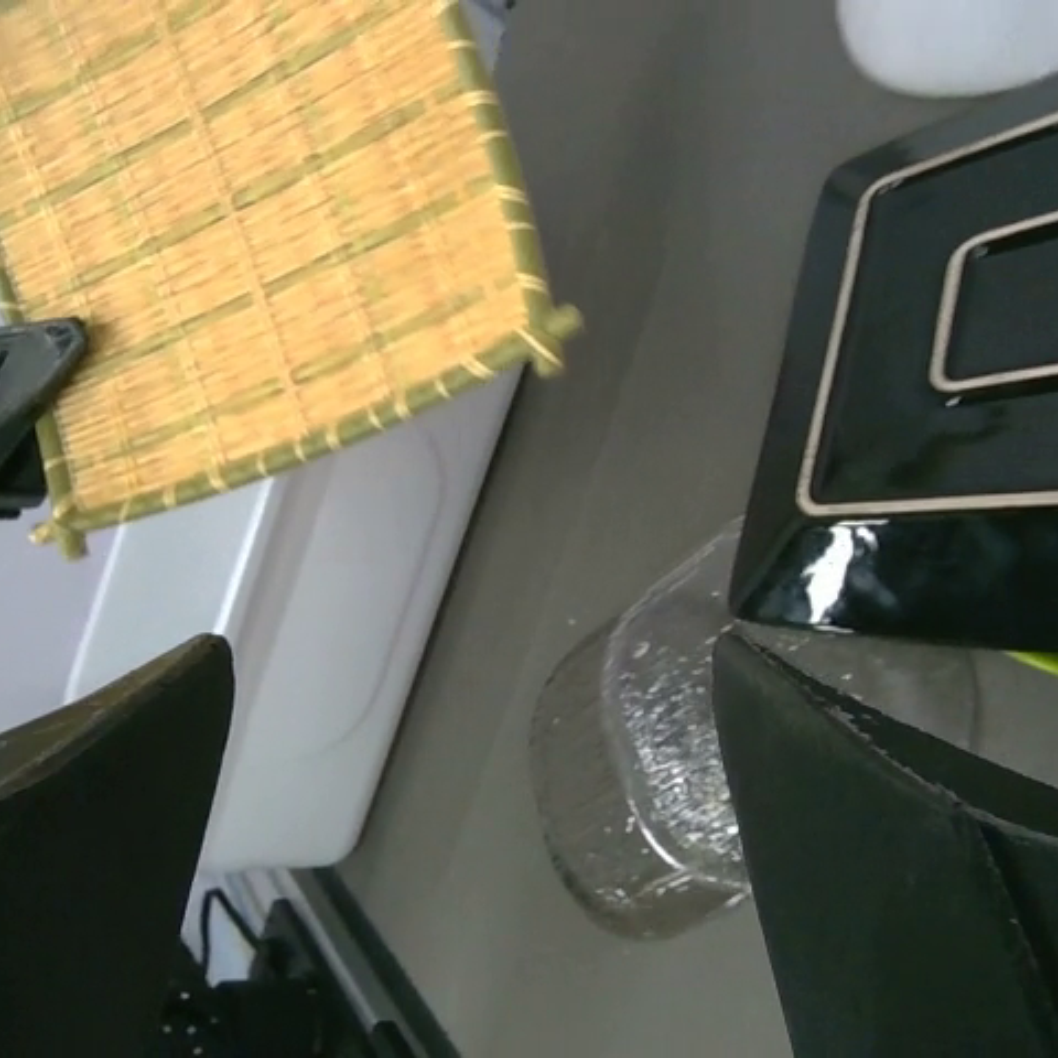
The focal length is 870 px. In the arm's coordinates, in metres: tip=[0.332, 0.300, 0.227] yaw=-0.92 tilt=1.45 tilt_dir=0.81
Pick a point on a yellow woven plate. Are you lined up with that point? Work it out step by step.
Yellow woven plate: pixel (270, 199)
Going straight down, the gripper lands at: (1022, 806)
Error right in the picture ≈ -0.102 m
Error up in the picture ≈ 0.197 m
Picture right, in the arm's axes = (cos(yaw), sin(yaw)) = (cos(-0.92), sin(-0.92)) = (0.606, -0.796)
Picture up, in the arm's axes = (-sin(yaw), cos(yaw)) = (0.796, 0.606)
Move = error right × picture right + error up × picture up = -0.102 × (0.606, -0.796) + 0.197 × (0.796, 0.606) = (0.095, 0.201) m
New position = tip + move = (0.332, 0.300) + (0.095, 0.201) = (0.427, 0.501) m
Length of the move = √(0.095² + 0.201²) = 0.222 m
Lined up (within 0.02 m)? 0.222 ≥ 0.02, so no
